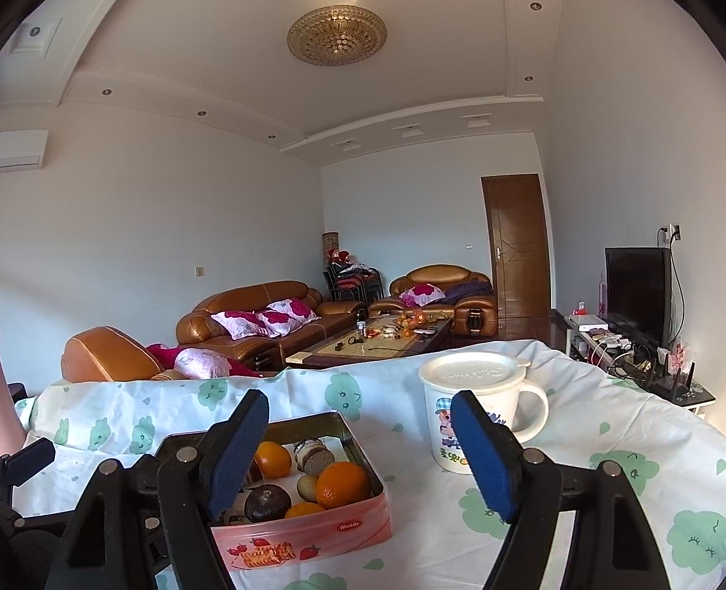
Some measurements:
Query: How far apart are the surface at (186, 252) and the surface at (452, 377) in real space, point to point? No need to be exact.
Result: Straight line: 3006 mm.
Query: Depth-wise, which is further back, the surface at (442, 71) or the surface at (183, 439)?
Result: It would be the surface at (442, 71).
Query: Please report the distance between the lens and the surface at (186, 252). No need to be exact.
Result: I'd say 2577 mm.
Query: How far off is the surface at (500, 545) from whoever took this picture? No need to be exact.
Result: Roughly 135 mm.
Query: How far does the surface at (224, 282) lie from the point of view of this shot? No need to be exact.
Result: That's 3006 mm.
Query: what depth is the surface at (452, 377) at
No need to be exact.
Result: Around 253 mm.
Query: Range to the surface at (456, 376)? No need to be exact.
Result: Its depth is about 253 mm.
